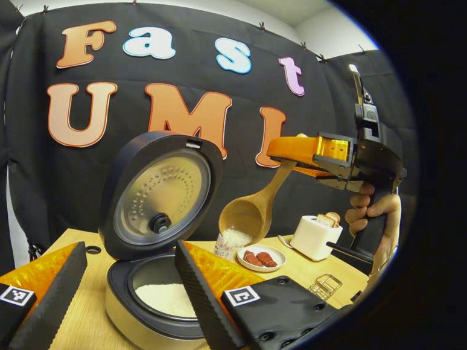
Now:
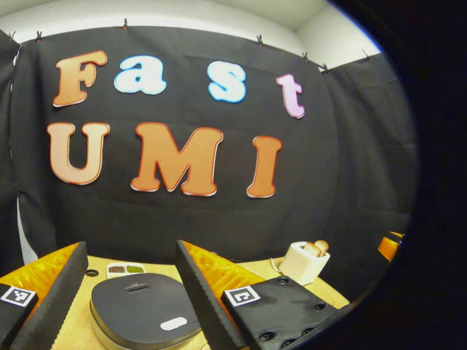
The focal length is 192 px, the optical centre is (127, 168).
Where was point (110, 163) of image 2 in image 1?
[115, 123]
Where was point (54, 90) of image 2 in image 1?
[58, 54]
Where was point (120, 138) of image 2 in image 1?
[127, 97]
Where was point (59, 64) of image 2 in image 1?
[65, 32]
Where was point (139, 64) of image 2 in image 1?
[148, 34]
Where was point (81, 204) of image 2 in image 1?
[79, 170]
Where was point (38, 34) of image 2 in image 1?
[45, 8]
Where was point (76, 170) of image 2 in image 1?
[77, 132]
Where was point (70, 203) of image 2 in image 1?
[67, 170]
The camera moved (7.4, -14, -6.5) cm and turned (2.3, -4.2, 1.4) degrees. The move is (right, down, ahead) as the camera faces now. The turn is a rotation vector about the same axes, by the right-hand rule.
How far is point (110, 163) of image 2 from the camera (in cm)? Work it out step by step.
Same point in image 1: (115, 123)
Lens distortion: too large to triangulate
Depth by eye ~ 78.3 cm
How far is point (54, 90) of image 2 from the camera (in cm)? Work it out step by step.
Same point in image 1: (58, 54)
Lens distortion: too large to triangulate
Depth by eye ~ 81.6 cm
